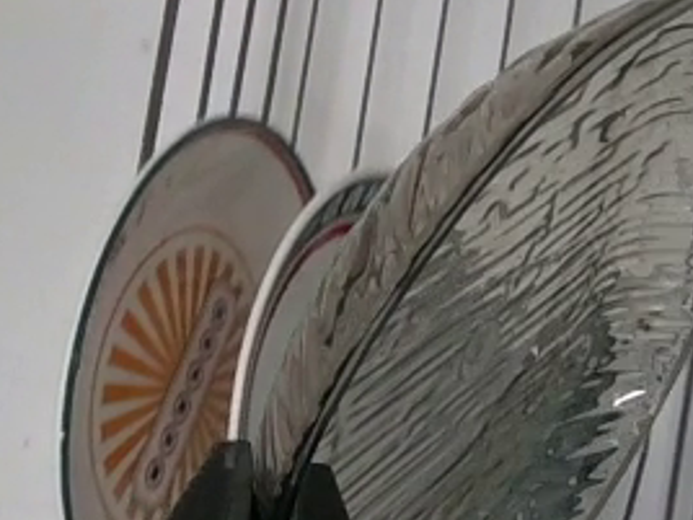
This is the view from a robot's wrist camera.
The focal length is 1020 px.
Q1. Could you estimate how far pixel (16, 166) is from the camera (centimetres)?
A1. 52.3

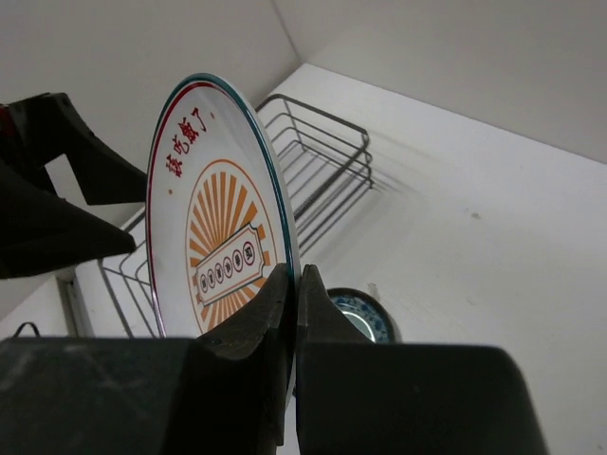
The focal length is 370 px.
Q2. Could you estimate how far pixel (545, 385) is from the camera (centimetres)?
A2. 35.9

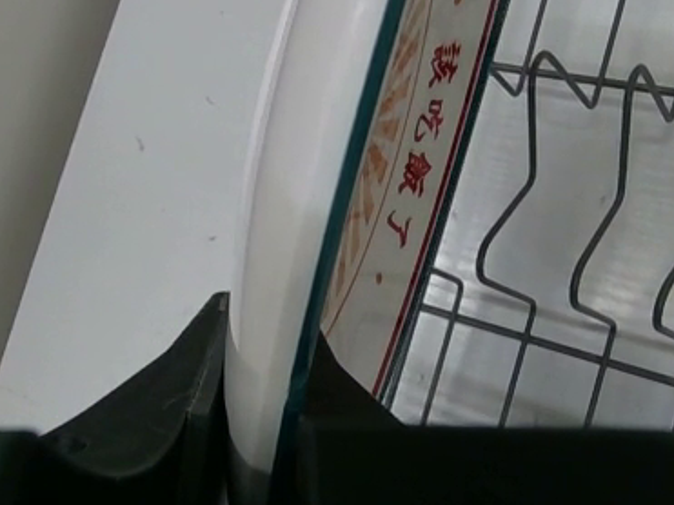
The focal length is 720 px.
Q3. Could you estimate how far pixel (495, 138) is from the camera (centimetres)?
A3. 32.9

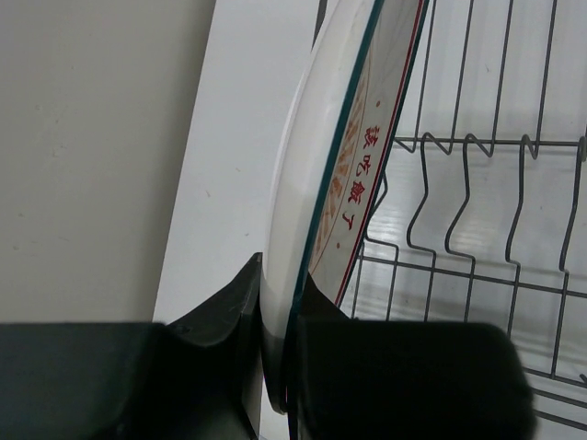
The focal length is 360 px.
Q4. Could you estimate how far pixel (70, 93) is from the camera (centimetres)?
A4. 34.2

